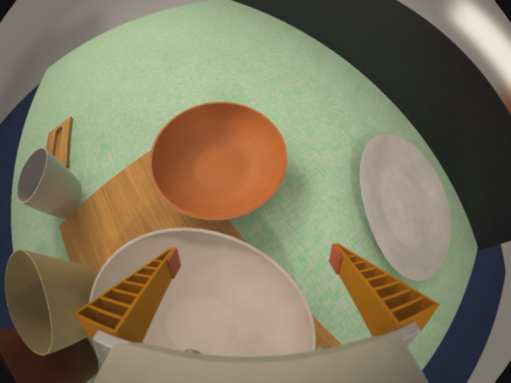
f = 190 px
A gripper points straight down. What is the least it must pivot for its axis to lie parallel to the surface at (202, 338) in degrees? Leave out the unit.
90

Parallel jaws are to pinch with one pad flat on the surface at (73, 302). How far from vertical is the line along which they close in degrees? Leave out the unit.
88

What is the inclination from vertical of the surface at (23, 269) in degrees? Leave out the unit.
2

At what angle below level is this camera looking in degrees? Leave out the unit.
67

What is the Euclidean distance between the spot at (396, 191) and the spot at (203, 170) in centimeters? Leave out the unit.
29

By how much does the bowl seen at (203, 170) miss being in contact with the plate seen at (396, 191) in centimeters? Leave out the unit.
11

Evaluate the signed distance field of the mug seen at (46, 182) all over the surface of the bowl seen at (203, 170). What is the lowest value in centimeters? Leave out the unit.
13

